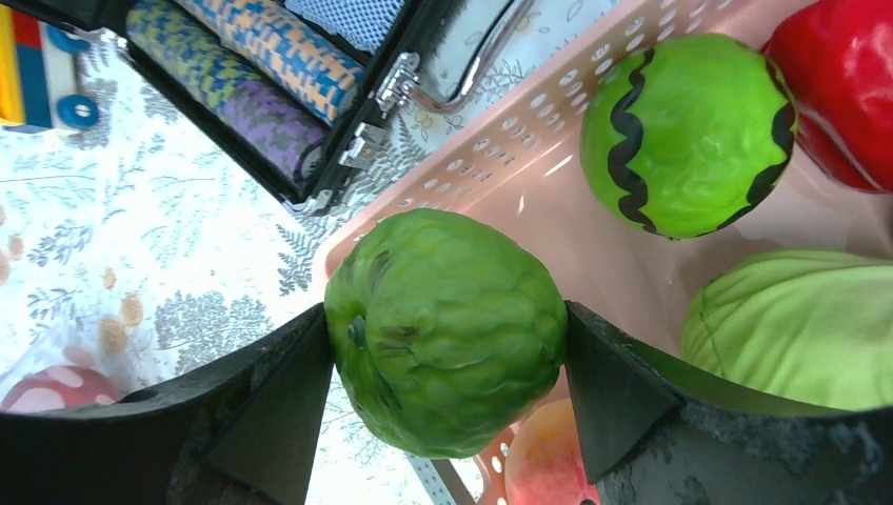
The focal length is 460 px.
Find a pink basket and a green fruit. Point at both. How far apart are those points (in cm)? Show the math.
Pink basket: at (500, 176), depth ≈ 25.8 cm
Green fruit: at (448, 312), depth ≈ 10.8 cm
Difference across the image ≈ 6.6 cm
Depth difference = 25.8 − 10.8 = 15.0 cm
Straight-line distance = √(difference across the image² + depth difference²) = √(6.6² + 15.0²) = 16.4 cm
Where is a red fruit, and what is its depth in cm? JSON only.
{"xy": [543, 462], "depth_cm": 20.0}
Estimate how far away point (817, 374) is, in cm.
14.2
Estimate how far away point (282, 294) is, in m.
0.336
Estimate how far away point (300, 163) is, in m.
0.267
